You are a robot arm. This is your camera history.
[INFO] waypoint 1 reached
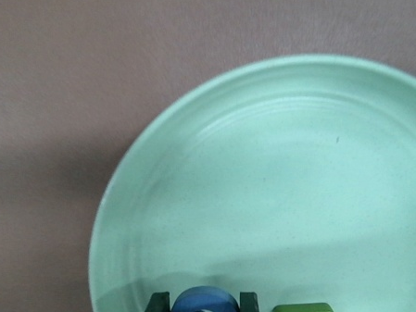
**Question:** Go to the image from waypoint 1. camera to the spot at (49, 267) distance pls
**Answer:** 0.187 m

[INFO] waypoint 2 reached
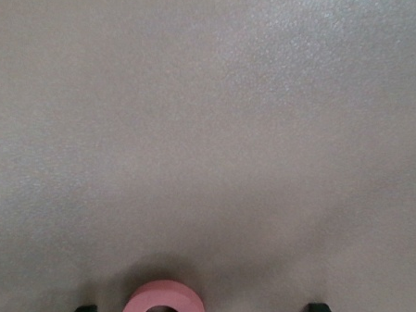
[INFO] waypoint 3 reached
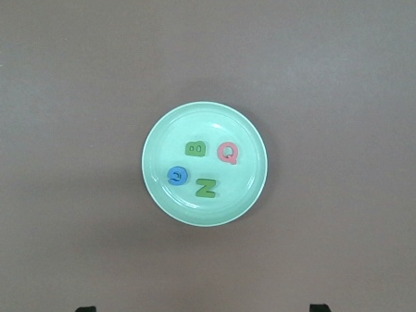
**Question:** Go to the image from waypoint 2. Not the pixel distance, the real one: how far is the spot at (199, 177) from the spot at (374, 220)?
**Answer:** 0.070 m

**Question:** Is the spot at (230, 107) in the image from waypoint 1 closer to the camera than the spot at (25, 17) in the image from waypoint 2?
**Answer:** no

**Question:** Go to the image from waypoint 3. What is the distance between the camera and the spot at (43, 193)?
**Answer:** 0.629 m

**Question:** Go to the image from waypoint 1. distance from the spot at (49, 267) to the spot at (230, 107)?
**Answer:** 0.125 m

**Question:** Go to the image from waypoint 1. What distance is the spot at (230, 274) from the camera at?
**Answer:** 0.181 m

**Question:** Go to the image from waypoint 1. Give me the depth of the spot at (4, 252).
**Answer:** 0.186 m

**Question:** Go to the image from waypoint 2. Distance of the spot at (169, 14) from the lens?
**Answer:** 0.135 m

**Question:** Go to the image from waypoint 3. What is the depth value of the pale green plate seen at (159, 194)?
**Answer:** 0.585 m

